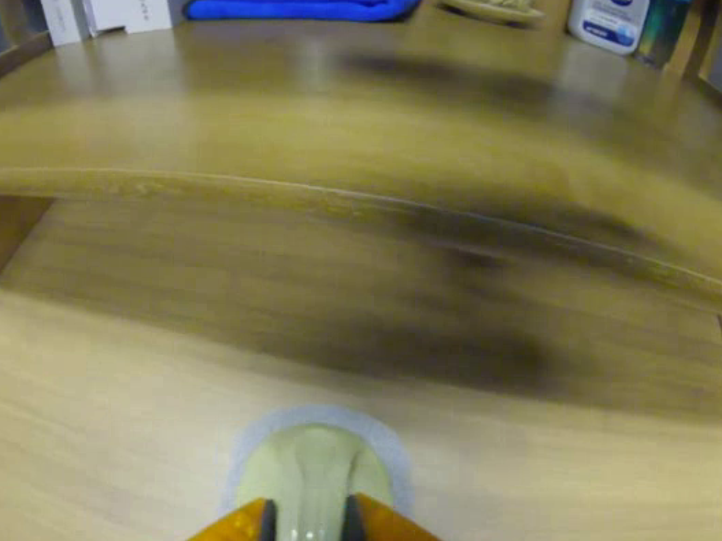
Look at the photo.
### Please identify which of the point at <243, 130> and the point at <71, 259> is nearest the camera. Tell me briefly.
the point at <243, 130>

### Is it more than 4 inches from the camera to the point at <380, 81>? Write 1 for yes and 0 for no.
1

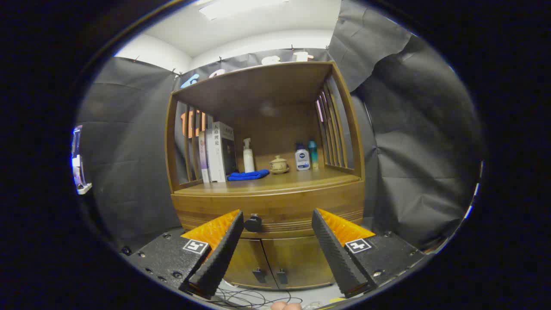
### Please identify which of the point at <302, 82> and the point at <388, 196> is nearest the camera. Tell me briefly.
the point at <302, 82>

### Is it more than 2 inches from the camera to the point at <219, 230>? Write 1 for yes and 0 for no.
1

